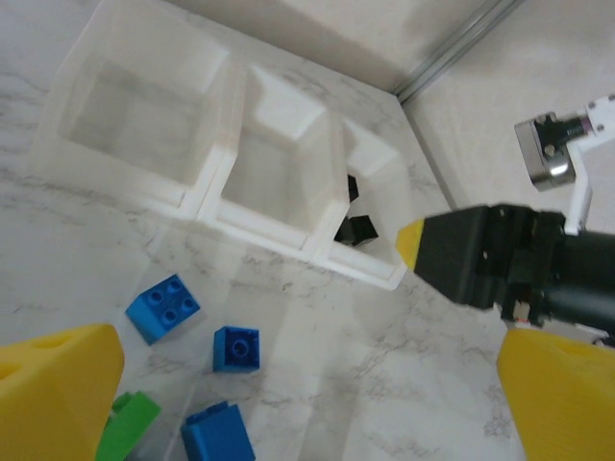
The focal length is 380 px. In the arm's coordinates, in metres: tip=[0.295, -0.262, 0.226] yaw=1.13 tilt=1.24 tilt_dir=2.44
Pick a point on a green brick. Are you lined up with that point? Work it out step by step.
Green brick: pixel (125, 426)
Spot straight below the gripper: (119, 431)
Gap right in the image ≈ 0.002 m
Gap up in the image ≈ 0.002 m
Image right, in the arm's axes = (cos(yaw), sin(yaw)) = (cos(1.13), sin(1.13)) = (0.427, 0.904)
Image up, in the arm's axes = (-sin(yaw), cos(yaw)) = (-0.904, 0.427)
Move = gap right * image right + gap up * image up = 0.002 * (0.427, 0.904) + 0.002 * (-0.904, 0.427) = (-0.001, 0.003) m
Goal = tip + move = (0.295, -0.262) + (-0.001, 0.003) = (0.294, -0.259) m
Distance to move = sqrt((-0.001)^2 + 0.003^2) = 0.003 m
Lined up (within 0.02 m)? 0.003 < 0.02, so yes
